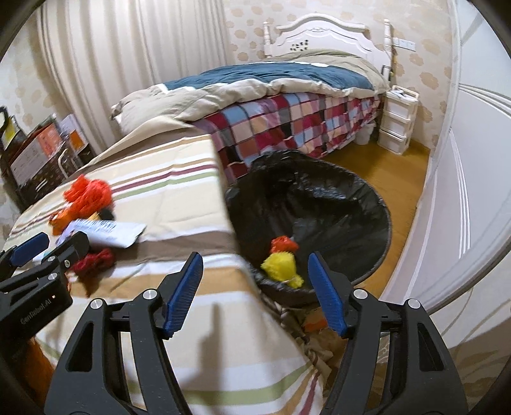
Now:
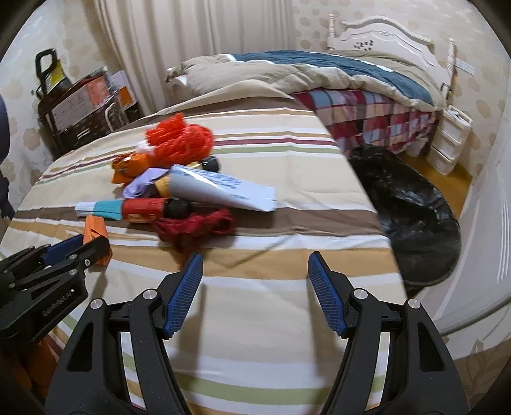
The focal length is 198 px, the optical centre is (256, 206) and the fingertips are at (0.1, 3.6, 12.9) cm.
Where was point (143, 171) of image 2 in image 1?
[68, 224]
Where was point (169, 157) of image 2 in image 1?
[80, 211]
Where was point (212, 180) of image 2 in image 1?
[97, 228]
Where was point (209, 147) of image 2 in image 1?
[107, 196]
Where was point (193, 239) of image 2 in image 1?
[86, 274]
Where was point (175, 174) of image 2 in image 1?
[76, 227]
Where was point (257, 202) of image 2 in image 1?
[123, 241]
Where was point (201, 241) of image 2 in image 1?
[94, 274]
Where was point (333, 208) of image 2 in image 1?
[181, 235]
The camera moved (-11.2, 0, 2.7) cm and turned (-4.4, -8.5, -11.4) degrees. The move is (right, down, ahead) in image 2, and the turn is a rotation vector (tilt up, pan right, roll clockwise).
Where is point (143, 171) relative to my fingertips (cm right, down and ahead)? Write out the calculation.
Same point in image 1: (68, 224)
Lens distortion: too large to triangulate
Depth by eye ≈ 19.2 cm
Right of the camera ≈ -12.5 cm
Down from the camera ≈ -3.8 cm
Offset = (right, down, depth) - fingertips = (-12.5, -3.8, 19.2) - (0.1, 3.6, 12.9) = (-12.6, -7.4, 6.3) cm
Between the fingers? no
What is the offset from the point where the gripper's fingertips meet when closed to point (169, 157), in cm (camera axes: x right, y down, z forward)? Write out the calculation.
Same point in image 1: (80, 211)
Lens distortion: too large to triangulate
Depth by eye ≈ 19.2 cm
Right of the camera ≈ -9.2 cm
Down from the camera ≈ -5.2 cm
Offset = (right, down, depth) - fingertips = (-9.2, -5.2, 19.2) - (0.1, 3.6, 12.9) = (-9.3, -8.8, 6.3) cm
Between the fingers? no
